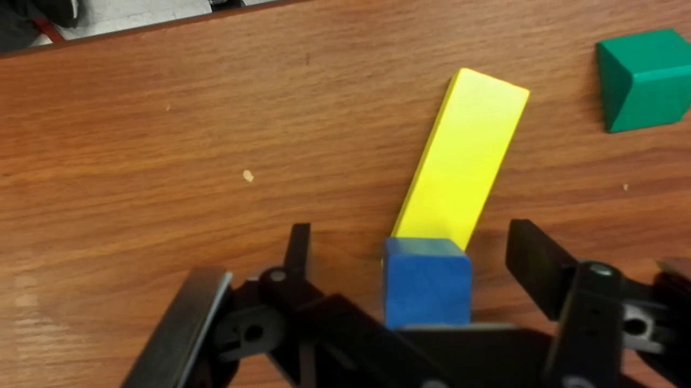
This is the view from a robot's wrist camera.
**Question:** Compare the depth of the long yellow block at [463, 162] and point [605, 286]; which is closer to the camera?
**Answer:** Point [605, 286].

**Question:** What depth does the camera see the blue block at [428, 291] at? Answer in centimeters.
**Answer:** 14.4 centimetres.

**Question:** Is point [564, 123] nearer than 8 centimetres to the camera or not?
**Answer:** No.

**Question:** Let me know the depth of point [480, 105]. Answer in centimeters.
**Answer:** 16.9 centimetres.

